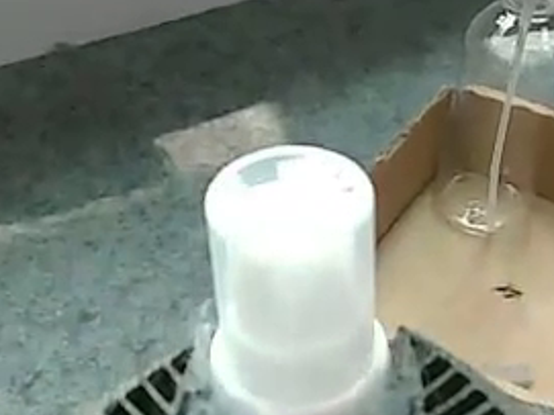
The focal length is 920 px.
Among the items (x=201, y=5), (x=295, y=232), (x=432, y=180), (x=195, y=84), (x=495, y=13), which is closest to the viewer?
(x=295, y=232)

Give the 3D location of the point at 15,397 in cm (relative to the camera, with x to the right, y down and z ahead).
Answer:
(-9.1, 6.6, 31.6)

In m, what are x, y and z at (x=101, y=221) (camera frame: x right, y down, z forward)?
(-0.074, 0.006, 0.387)

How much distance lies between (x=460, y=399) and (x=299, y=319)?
2.4cm

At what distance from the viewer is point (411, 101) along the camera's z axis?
46.6 centimetres

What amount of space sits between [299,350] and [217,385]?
0.049ft

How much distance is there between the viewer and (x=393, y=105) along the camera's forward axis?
464mm

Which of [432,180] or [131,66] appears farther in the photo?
[131,66]

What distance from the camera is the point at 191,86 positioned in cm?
46.8

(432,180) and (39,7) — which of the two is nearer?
(432,180)

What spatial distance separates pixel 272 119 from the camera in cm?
44.9

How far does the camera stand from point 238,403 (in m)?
0.12

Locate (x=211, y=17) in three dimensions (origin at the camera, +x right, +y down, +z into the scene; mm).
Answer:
(-37, -107, 522)

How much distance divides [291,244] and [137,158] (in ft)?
1.06

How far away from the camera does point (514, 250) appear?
380mm

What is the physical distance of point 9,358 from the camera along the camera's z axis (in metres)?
0.33

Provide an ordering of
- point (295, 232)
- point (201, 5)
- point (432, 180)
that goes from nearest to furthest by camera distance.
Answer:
point (295, 232) < point (432, 180) < point (201, 5)

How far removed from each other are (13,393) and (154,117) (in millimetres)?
172

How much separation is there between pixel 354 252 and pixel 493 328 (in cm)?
25.0

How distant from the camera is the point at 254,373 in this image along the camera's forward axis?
11.6 centimetres

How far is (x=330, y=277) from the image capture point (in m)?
0.11

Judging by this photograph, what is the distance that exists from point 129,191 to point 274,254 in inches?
11.96

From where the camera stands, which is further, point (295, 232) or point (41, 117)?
point (41, 117)
